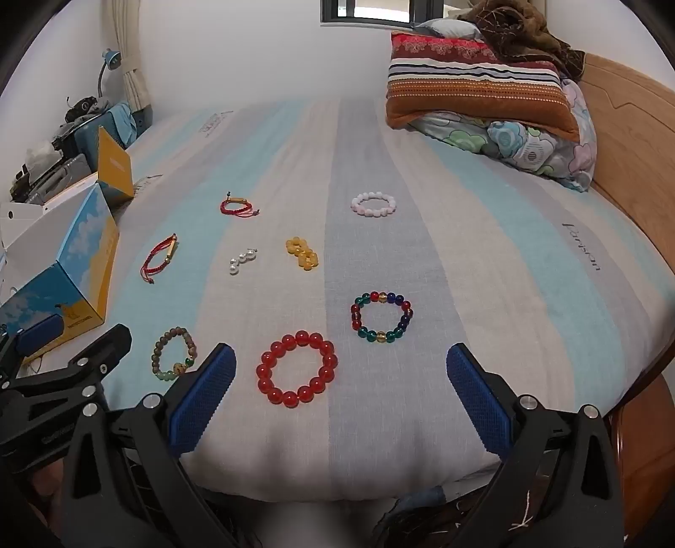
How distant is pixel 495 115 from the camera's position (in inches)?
22.88

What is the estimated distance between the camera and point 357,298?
278mm

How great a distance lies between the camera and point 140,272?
11.58 inches

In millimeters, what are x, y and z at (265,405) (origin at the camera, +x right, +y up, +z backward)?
(-69, -114, -198)

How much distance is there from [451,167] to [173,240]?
0.628 m

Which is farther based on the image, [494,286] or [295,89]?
[295,89]

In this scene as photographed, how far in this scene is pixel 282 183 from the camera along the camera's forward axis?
46.9 cm

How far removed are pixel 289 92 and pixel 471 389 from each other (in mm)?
1330

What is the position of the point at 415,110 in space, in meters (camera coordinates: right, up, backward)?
(0.241, 0.556, -0.728)

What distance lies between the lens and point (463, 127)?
27.03 inches

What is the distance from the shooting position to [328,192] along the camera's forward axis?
44.0 centimetres

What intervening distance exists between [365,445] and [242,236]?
0.304m

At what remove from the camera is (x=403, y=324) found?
0.842 ft

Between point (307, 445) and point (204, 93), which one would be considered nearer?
point (307, 445)

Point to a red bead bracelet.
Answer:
(296,368)

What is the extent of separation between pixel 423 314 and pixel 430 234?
14.5cm

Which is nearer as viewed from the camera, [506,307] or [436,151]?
[506,307]

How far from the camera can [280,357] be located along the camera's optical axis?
9.11 inches
